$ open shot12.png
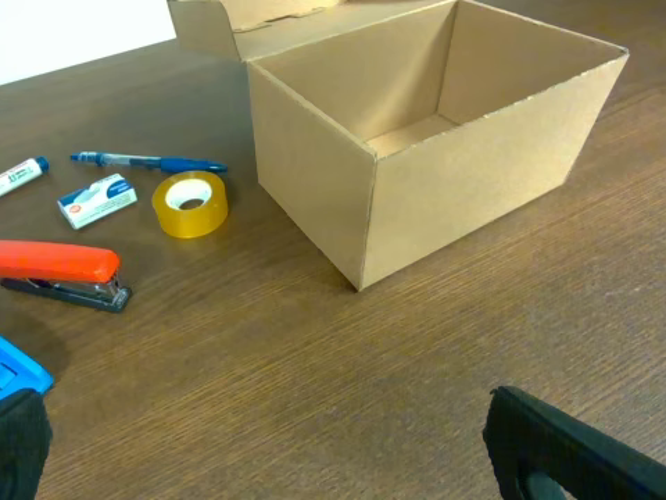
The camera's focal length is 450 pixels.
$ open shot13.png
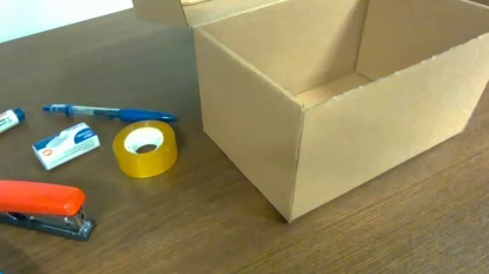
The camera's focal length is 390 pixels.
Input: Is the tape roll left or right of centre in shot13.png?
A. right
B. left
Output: B
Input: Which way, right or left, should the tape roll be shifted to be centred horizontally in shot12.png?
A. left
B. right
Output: B
